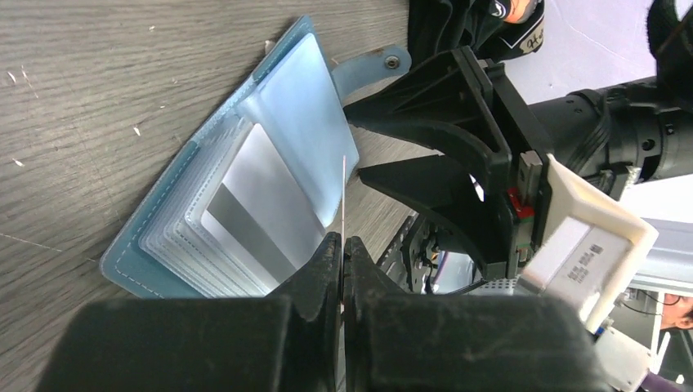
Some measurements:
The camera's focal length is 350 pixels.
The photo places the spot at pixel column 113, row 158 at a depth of 0.115m.
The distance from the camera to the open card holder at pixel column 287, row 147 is 0.177m.
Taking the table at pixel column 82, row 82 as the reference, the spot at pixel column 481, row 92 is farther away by 0.071m.
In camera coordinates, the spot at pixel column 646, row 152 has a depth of 0.173m.
